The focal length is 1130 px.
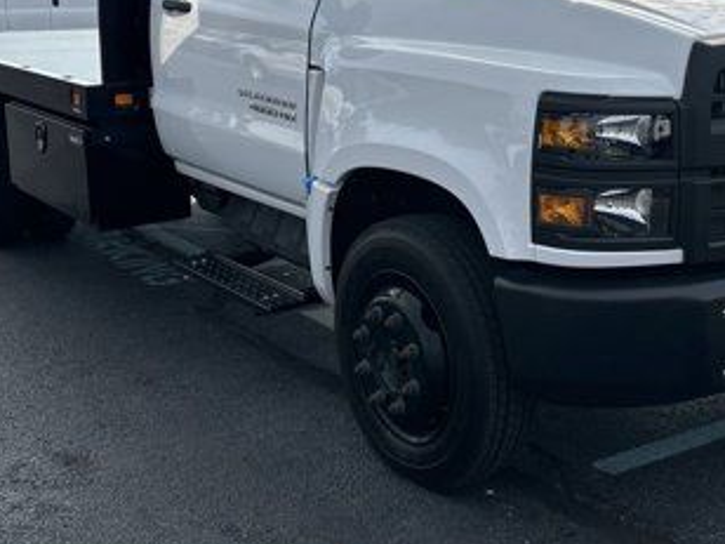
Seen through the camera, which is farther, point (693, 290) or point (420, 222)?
point (420, 222)

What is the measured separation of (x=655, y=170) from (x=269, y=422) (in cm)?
200

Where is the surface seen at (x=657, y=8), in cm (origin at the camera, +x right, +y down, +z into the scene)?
(83, -74, 307)

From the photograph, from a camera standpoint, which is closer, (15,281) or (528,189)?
(528,189)

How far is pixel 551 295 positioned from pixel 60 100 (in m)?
3.18

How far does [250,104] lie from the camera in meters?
4.43

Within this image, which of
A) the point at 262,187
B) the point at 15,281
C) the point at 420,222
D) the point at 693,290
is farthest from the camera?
the point at 15,281

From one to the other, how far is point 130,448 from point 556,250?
6.23 ft

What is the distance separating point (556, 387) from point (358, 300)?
863 mm

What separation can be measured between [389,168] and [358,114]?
0.26m

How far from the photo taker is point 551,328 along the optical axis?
306cm

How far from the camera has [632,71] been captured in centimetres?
292

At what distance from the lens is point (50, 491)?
12.8 ft

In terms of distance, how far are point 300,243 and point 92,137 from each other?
4.37 ft

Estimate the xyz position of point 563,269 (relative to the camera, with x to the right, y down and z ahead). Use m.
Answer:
(0.56, -0.01, 3.11)

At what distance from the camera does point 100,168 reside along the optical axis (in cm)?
530

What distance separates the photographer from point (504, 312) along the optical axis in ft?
10.4

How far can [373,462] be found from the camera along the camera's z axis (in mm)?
3984

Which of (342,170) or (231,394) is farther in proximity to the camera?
(231,394)

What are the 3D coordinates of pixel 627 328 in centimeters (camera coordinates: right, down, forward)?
(71, 15, 300)

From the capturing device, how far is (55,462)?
13.5 ft

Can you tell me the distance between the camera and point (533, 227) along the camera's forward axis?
3.06 metres

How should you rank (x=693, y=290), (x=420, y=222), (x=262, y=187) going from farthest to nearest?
(x=262, y=187) > (x=420, y=222) > (x=693, y=290)
